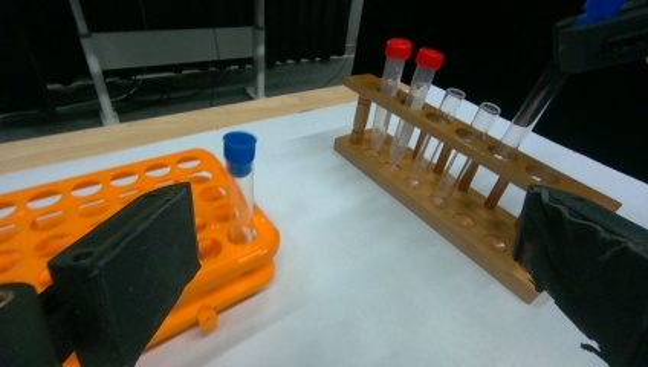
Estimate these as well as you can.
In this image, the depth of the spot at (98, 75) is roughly 137.6 centimetres.
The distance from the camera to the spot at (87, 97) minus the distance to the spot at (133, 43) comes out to 29.2 centimetres.
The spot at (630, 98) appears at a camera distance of 74.5 centimetres.
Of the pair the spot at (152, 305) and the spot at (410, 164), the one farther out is the spot at (410, 164).
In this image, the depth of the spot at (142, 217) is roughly 6.7 centimetres.
